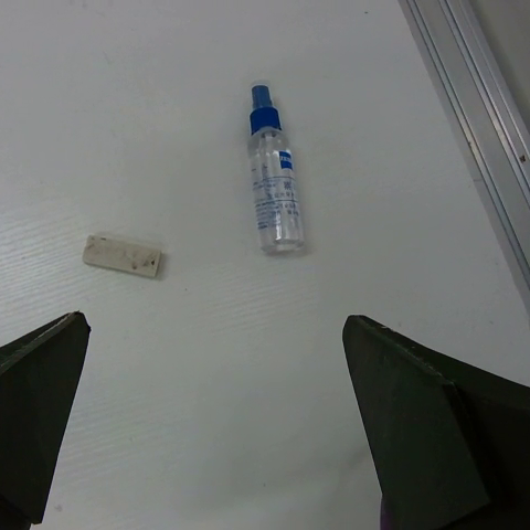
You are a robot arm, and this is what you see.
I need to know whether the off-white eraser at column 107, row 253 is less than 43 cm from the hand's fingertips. yes
